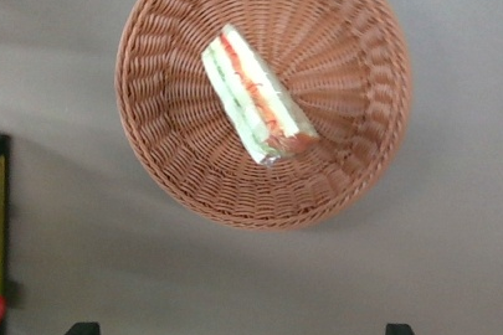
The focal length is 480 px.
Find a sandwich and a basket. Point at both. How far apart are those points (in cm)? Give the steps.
Sandwich: pixel (256, 97), depth ~ 43.6 cm
Basket: pixel (174, 183), depth ~ 52.3 cm
Offset across the image ~ 12.2 cm
Depth offset = 52.3 - 43.6 = 8.7 cm
Total distance = sqrt(offset across the image**2 + depth offset**2) = sqrt(12.2**2 + 8.7**2) = 15.0 cm
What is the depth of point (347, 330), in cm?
62.2
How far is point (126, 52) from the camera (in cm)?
47.2
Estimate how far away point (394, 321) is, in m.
0.61
